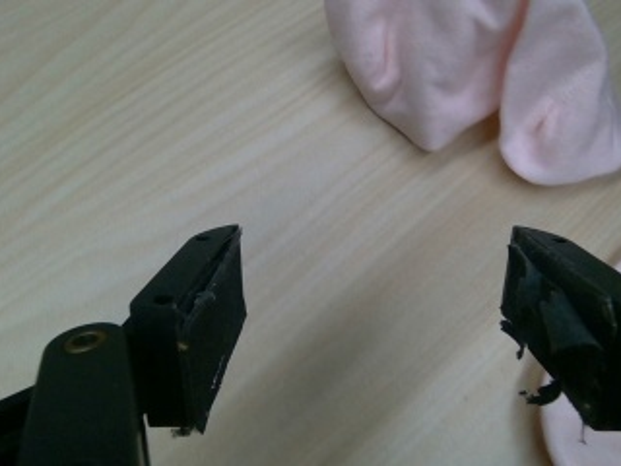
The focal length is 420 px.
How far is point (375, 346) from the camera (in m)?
0.16
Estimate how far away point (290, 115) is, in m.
0.19
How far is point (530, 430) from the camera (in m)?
0.15
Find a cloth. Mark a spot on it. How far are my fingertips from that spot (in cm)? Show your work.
Where the fingertips would meet: pixel (375, 257), depth ≈ 11.2 cm
Cloth: pixel (451, 59), depth ≈ 15.8 cm
Forward = object depth - fingertip depth = 15.8 - 11.2 = 4.6 cm
Right of the fingertips ≈ 3.3 cm
Down from the fingertips ≈ -7.2 cm
Distance = √(forward² + right² + down²) = √(4.6² + 3.3² + (-7.2)²) = 9.2 cm
